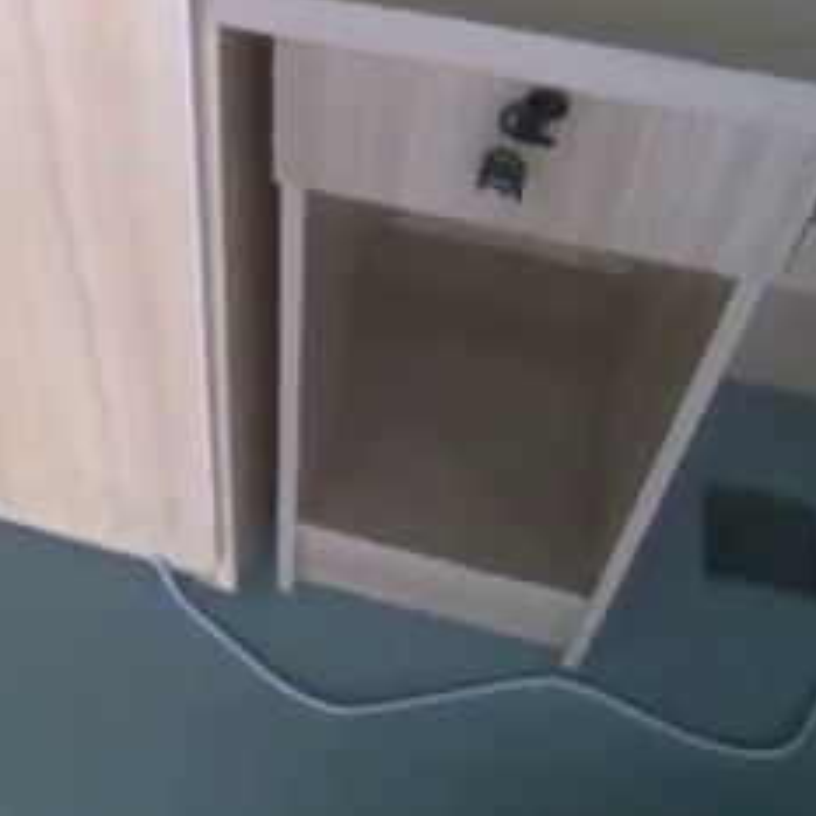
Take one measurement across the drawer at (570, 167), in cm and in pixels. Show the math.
True span: about 28.1 cm
Edges: (279, 111), (809, 213)
Span in the image = sqrt((809 - 279)^2 + (213 - 111)^2) = 540 px
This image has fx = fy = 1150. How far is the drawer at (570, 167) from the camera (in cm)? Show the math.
Depth = focal length * true span / span in the image = 1150 * 28.1 / 540 = 59.8 cm
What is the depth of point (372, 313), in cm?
110.9
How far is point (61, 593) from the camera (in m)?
1.058
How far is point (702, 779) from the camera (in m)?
0.969
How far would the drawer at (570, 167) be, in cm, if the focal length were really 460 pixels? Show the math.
Depth = focal length * true span / span in the image = 460 * 28.1 / 540 = 23.9 cm
